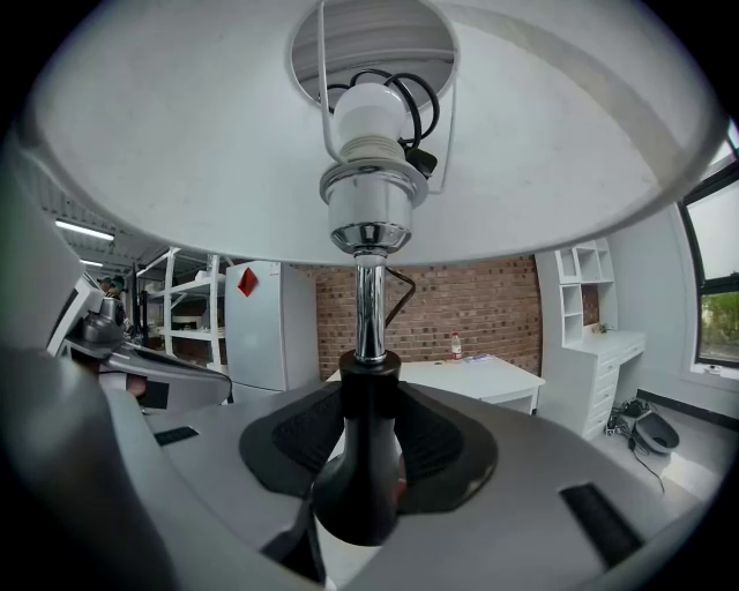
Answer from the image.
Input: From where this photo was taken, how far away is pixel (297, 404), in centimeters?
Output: 6.9 centimeters.
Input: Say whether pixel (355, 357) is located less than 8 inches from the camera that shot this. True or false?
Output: True.
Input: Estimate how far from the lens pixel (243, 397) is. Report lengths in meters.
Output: 0.968 meters.
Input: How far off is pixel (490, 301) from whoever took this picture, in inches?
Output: 52.6 inches.
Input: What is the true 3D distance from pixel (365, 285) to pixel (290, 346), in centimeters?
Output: 113.3 centimeters.
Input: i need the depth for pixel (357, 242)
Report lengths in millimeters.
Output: 85 millimeters.
